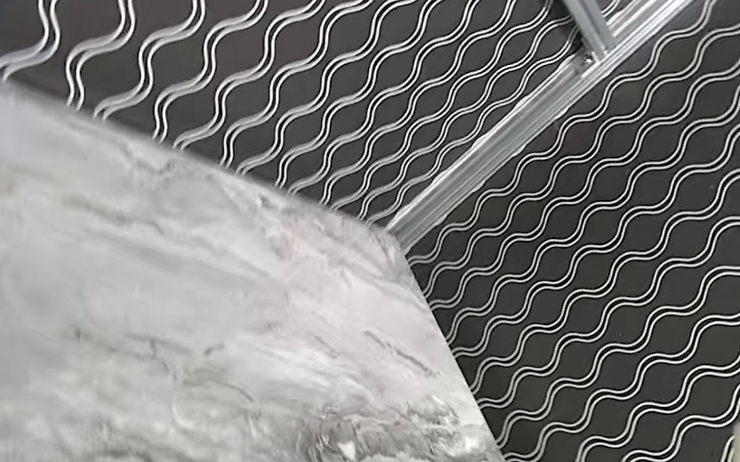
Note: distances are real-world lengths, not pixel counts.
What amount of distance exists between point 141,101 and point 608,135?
0.56 meters

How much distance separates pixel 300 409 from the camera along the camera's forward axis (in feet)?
1.72

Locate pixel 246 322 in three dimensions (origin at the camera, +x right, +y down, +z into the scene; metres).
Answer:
(-0.103, 0.078, 0.546)

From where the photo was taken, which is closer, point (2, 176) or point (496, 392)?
point (2, 176)

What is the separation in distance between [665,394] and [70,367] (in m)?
0.61

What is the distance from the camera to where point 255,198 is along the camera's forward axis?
2.252 feet

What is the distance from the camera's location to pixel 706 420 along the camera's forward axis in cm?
62.8

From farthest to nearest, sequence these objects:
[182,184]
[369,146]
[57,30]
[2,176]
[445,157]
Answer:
1. [445,157]
2. [369,146]
3. [182,184]
4. [57,30]
5. [2,176]

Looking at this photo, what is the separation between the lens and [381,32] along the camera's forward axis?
0.68 m

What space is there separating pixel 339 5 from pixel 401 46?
0.313 feet

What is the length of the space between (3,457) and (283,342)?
25.1 centimetres

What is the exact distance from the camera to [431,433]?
0.65m

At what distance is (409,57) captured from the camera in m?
0.71

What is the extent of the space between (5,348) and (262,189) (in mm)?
358

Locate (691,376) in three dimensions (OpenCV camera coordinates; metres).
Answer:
(0.385, 0.161, 0.650)

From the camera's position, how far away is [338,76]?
0.70 meters

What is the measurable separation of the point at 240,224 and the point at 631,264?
1.555 feet

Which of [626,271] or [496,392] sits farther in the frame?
[496,392]

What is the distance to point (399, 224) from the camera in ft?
3.09

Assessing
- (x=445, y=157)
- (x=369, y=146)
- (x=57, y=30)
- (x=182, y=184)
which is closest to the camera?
(x=57, y=30)

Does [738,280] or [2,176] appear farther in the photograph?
[738,280]

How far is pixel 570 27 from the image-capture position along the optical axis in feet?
2.56

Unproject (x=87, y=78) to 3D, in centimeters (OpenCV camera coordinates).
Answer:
(-24.0, -12.0, 58.9)
